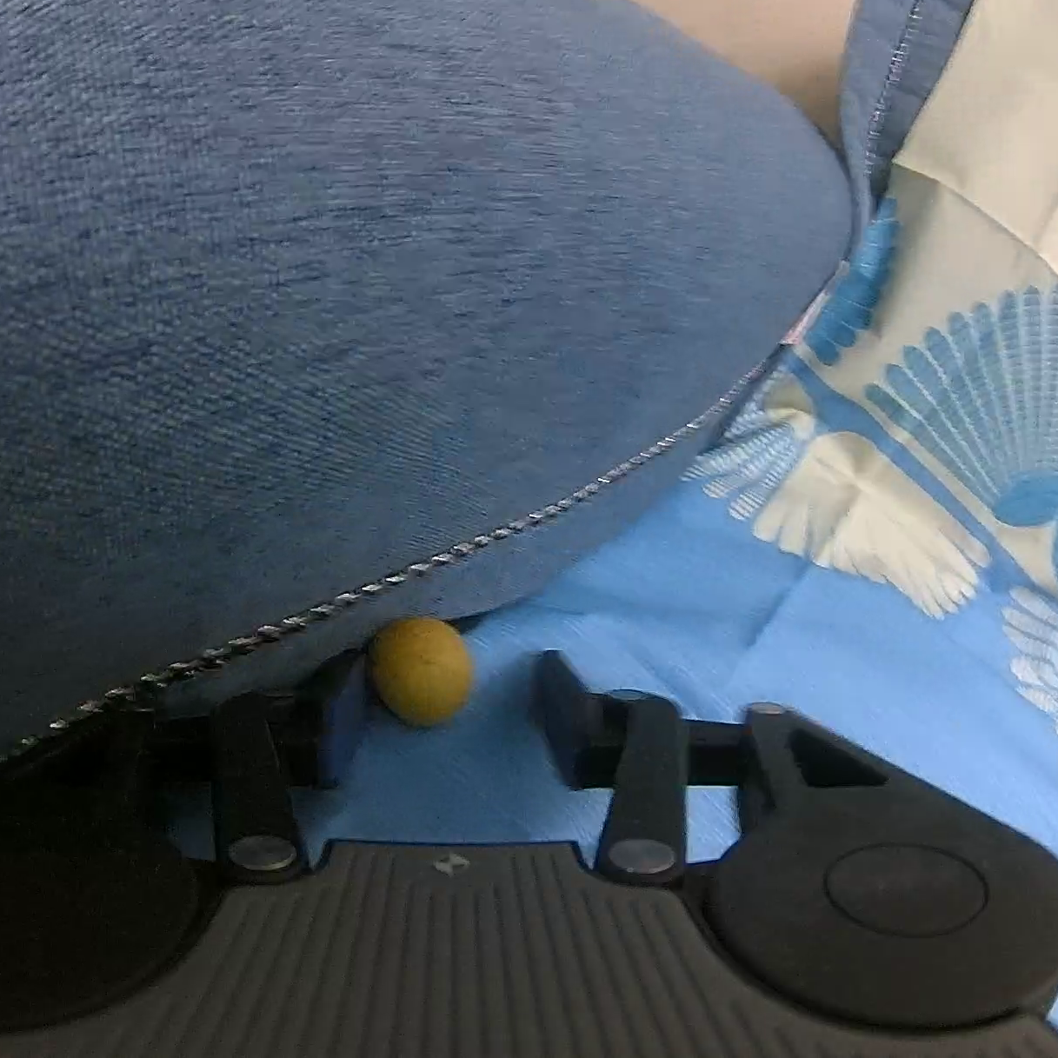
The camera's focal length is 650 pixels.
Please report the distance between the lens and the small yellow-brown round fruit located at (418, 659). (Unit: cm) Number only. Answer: 14
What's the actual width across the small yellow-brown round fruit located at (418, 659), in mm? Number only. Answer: 23
